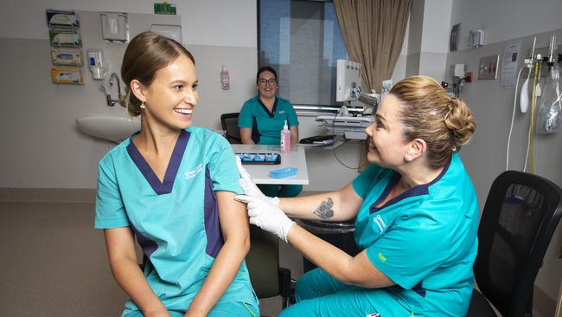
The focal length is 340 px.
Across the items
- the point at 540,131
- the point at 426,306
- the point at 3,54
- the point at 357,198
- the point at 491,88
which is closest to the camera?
the point at 426,306

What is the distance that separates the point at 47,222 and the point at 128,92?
268 centimetres

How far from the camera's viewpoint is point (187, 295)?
39.9 inches

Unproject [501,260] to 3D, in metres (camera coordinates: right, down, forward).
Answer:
(0.71, 0.33, 1.09)

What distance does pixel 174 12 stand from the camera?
327 centimetres

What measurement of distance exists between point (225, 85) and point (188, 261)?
2650mm

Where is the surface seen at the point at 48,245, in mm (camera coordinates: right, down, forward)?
(-1795, 672, 2596)

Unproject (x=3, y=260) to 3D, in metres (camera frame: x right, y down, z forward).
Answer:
(-1.96, 0.72, 2.37)

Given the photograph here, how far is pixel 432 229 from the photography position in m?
0.84

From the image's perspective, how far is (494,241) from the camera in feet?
3.77

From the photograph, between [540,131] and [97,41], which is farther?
[97,41]

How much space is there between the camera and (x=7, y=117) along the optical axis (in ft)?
10.9

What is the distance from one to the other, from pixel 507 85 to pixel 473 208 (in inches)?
68.0

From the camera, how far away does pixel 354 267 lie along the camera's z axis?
932 mm

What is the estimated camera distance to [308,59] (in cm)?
367

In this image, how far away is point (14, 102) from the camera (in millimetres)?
3309

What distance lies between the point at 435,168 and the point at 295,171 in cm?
86

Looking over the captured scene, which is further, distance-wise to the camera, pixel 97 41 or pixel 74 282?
pixel 97 41

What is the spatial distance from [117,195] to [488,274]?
1248mm

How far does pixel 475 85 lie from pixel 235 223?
241 cm

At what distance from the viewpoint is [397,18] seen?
3.43 meters

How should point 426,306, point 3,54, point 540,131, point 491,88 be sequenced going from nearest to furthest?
point 426,306 → point 540,131 → point 491,88 → point 3,54

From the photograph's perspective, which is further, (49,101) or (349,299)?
(49,101)
